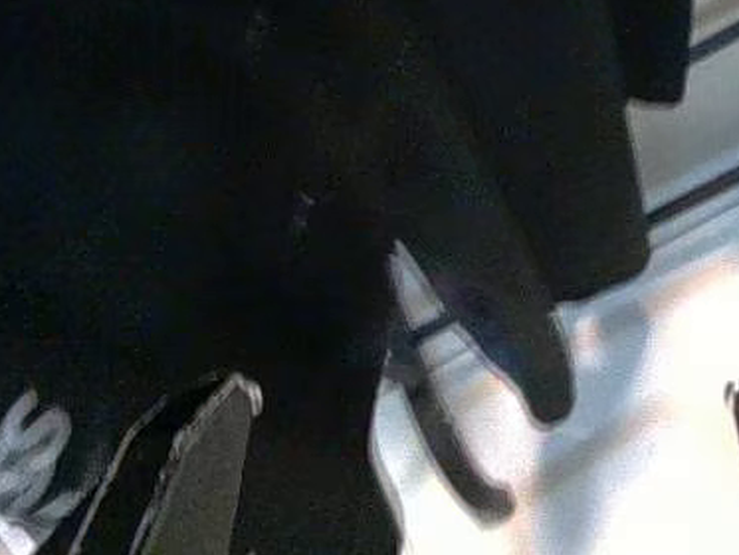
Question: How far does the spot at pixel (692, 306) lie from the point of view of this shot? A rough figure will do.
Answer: 70 cm.

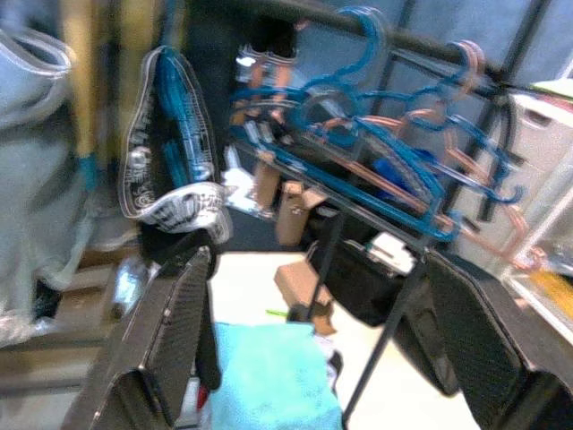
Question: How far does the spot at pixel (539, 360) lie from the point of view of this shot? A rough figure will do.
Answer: 7 cm.

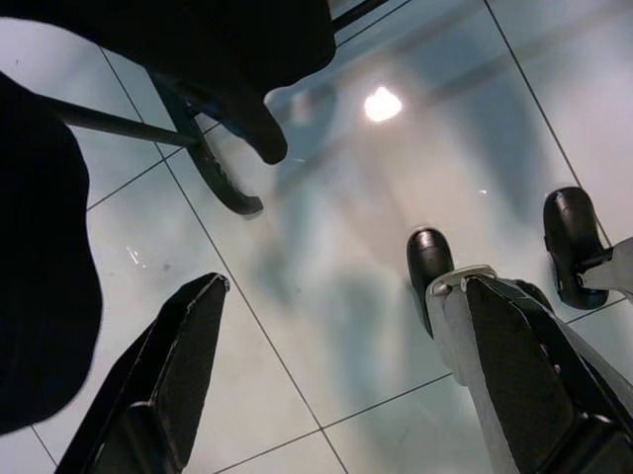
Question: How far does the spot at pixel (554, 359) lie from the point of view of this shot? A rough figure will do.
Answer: 7 cm.

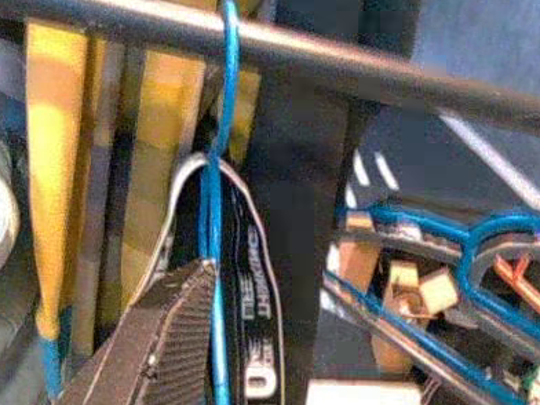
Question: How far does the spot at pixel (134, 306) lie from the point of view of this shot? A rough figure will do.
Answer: 9 cm.

